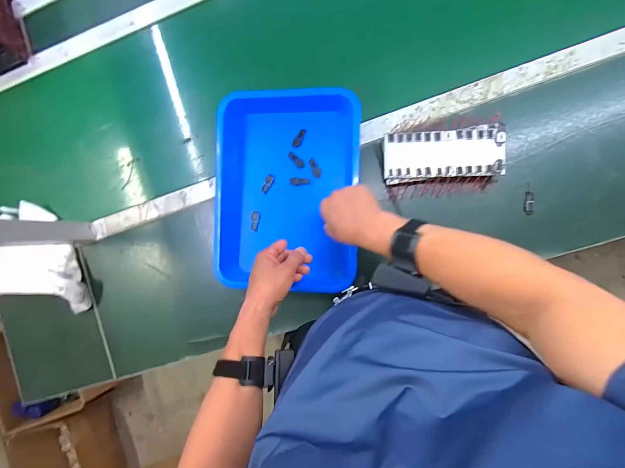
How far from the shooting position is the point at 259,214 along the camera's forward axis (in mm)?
641

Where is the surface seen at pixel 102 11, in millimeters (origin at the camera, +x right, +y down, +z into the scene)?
(-479, -507, 738)

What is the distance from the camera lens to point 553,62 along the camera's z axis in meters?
0.557

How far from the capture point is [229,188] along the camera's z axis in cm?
62.7

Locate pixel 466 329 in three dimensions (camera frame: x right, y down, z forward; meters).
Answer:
(0.151, 0.094, 0.319)

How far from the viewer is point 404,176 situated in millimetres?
576

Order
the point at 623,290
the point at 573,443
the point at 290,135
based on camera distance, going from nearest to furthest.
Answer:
1. the point at 573,443
2. the point at 290,135
3. the point at 623,290

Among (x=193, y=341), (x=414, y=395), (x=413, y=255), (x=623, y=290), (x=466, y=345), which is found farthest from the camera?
(x=623, y=290)

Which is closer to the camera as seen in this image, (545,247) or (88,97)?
(545,247)

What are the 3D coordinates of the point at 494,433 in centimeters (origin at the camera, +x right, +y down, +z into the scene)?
(11.1, 12.2, 19.8)

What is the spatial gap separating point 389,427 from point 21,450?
1.726m

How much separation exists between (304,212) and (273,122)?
183 mm

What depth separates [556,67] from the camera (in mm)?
558

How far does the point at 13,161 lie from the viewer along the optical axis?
73.7 cm

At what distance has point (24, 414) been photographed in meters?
1.238

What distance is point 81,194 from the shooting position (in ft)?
2.770

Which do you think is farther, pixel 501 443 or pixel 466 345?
pixel 466 345

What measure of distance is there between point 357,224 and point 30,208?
0.698 metres

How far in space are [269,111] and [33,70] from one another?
570mm

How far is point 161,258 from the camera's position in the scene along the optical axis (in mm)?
672

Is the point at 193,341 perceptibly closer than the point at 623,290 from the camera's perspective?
Yes

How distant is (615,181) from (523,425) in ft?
1.924

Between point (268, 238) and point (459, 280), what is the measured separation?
1.241ft
